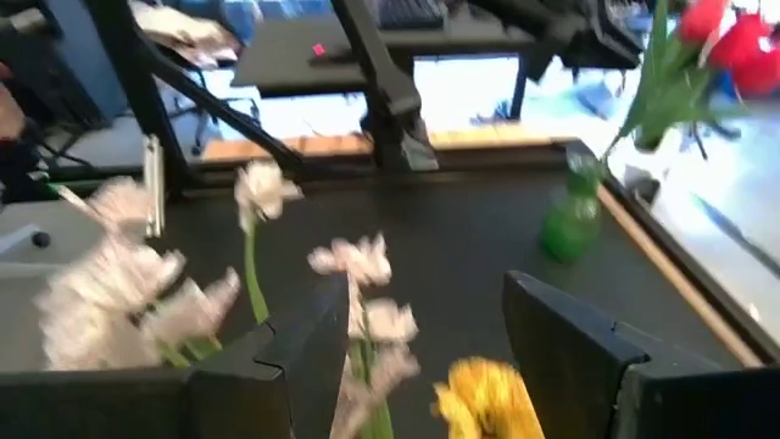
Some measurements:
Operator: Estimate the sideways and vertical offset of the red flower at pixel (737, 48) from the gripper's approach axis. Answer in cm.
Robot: right by 27.9 centimetres, up by 7.6 centimetres
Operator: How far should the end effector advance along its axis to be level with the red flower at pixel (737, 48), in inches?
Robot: 10.6 inches
